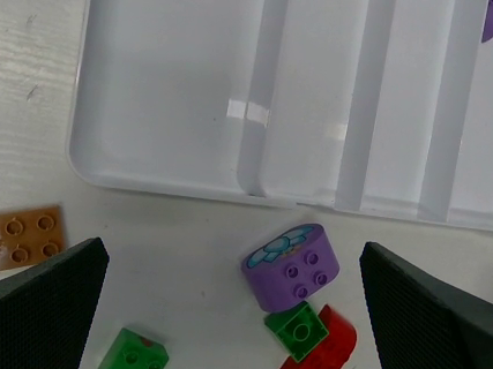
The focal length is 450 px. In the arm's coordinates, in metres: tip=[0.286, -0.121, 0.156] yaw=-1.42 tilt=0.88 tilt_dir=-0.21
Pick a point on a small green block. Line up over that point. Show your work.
Small green block: pixel (133, 363)
Spot straight below the gripper: (149, 204)
Gap right in the image ≈ -0.013 m
Gap up in the image ≈ -0.094 m
Image right, in the arm's axes = (cos(yaw), sin(yaw)) = (cos(-1.42), sin(-1.42)) = (0.150, -0.989)
Image up, in the arm's axes = (-sin(yaw), cos(yaw)) = (0.989, 0.150)
Move = gap right × image right + gap up × image up = -0.013 × (0.150, -0.989) + (-0.094) × (0.989, 0.150) = (-0.095, -0.001) m
Target = tip + move = (0.286, -0.121) + (-0.095, -0.001) = (0.191, -0.122) m
Distance to move = √((-0.095)² + (-0.001)²) = 0.095 m
Lined up already (within 0.02 m)? 0.095 ≥ 0.02, so no
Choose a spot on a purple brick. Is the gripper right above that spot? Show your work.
Purple brick: pixel (294, 265)
Spot straight below the gripper: (149, 204)
Gap right in the image ≈ 0.082 m
Gap up in the image ≈ -0.037 m
Image right, in the arm's axes = (cos(yaw), sin(yaw)) = (cos(-1.42), sin(-1.42)) = (0.150, -0.989)
Image up, in the arm's axes = (-sin(yaw), cos(yaw)) = (0.989, 0.150)
Move = gap right × image right + gap up × image up = 0.082 × (0.150, -0.989) + (-0.037) × (0.989, 0.150) = (-0.024, -0.087) m
Target = tip + move = (0.286, -0.121) + (-0.024, -0.087) = (0.262, -0.208) m
Distance to move = √((-0.024)² + (-0.087)²) = 0.090 m
Lined up (within 0.02 m)? 0.090 ≥ 0.02, so no
